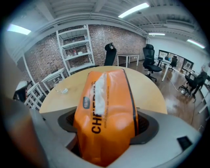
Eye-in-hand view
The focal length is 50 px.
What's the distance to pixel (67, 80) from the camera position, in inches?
19 in.

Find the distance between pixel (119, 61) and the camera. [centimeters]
284 cm.

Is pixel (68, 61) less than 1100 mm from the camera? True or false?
False.

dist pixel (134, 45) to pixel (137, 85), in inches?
161 in.

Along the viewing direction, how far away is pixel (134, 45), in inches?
109 in.

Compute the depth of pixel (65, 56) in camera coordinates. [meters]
1.50 m.

